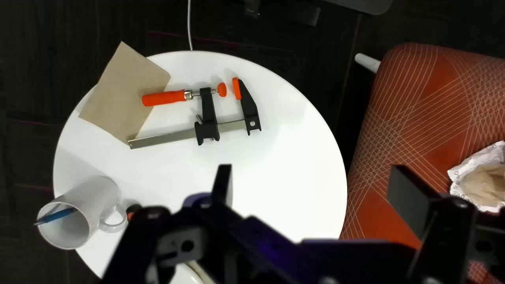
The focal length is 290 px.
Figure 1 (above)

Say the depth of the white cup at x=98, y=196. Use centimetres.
53.1
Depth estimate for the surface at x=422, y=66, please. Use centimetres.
71.5
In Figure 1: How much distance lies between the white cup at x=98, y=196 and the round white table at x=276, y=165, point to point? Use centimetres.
33.6
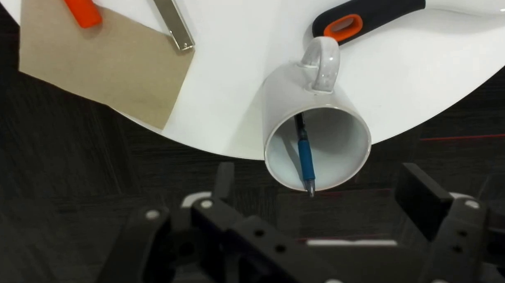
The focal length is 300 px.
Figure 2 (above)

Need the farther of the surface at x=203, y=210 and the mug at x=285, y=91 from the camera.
mug at x=285, y=91
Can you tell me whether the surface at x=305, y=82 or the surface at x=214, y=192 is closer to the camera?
surface at x=214, y=192
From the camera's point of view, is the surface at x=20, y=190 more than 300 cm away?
No
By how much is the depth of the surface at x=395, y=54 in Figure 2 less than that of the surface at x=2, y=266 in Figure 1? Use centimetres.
118.0
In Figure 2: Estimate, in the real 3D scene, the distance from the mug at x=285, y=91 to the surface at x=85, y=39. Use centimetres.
21.6
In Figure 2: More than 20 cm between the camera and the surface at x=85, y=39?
Yes
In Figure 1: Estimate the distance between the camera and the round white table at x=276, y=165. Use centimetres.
57.6
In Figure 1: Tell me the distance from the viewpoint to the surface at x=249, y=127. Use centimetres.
53.4
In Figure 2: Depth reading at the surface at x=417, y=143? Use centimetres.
130.3
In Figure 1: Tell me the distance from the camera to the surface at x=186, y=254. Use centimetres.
11.5
